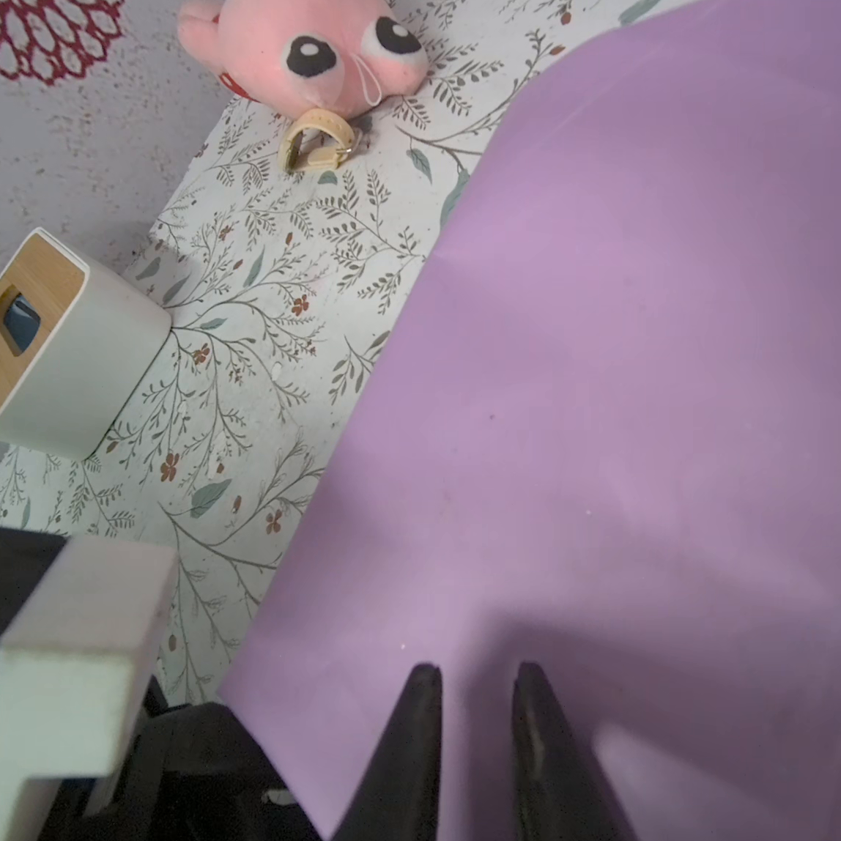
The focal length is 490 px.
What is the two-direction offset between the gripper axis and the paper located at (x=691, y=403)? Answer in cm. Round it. 4 cm right, 5 cm up.
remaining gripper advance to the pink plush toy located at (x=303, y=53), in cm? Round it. About 28 cm.
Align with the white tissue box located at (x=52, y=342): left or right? Left.
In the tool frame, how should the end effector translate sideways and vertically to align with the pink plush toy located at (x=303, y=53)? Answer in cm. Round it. 10 cm left, 13 cm up.
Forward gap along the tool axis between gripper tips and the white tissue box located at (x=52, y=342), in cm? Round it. About 24 cm.
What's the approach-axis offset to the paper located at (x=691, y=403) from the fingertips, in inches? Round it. About 1 in.
